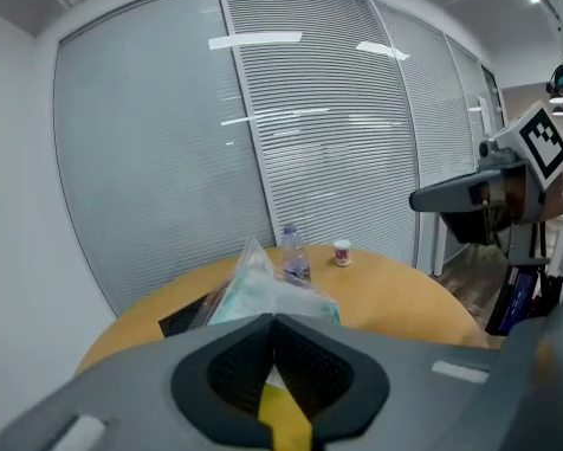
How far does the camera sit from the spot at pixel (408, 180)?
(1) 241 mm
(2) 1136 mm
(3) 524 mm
2
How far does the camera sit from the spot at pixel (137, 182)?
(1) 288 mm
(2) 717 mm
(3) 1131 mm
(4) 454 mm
2
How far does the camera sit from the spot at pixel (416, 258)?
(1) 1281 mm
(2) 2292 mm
1
